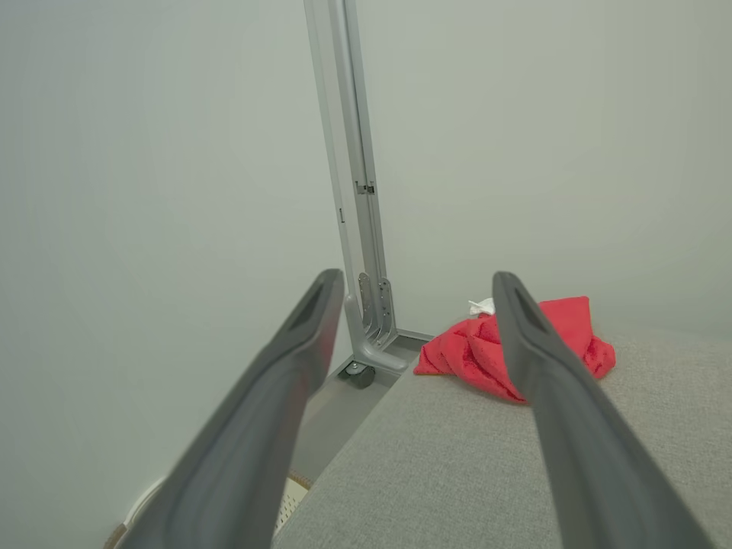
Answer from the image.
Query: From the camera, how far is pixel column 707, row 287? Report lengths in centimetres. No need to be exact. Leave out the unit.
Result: 62
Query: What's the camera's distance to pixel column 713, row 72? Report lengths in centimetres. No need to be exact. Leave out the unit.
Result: 50
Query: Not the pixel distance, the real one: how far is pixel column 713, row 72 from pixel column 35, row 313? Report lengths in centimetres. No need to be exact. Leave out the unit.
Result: 99
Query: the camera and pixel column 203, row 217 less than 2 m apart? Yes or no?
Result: Yes
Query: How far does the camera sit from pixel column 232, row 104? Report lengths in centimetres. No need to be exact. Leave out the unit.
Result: 61
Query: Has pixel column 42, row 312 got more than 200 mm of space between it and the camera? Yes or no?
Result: Yes
